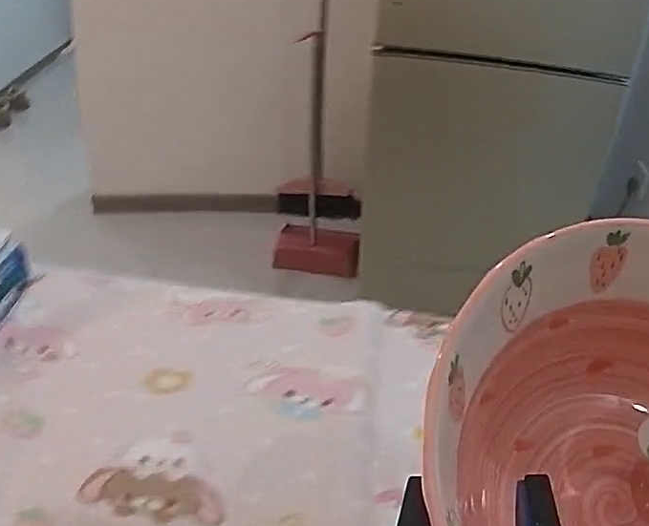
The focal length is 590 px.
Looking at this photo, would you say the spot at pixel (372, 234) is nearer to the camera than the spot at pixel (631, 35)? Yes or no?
No
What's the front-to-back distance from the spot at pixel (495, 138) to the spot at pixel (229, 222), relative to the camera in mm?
702mm
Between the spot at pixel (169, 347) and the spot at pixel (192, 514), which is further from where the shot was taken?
The spot at pixel (169, 347)
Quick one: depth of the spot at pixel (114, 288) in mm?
477mm
